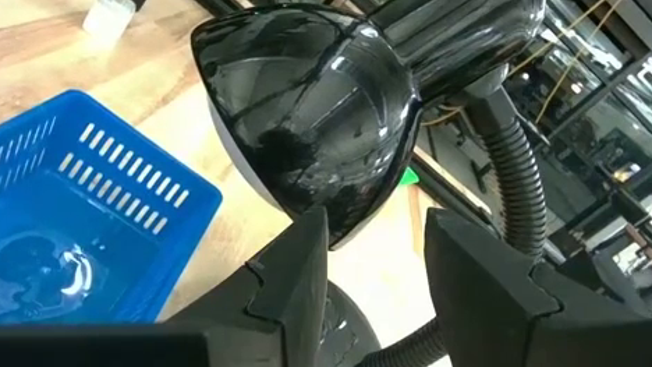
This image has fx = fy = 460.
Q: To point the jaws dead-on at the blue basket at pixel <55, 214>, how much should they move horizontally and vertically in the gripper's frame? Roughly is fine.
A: 18 cm to the left, then 7 cm down
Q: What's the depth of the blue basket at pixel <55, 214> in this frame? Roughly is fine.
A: 27 cm
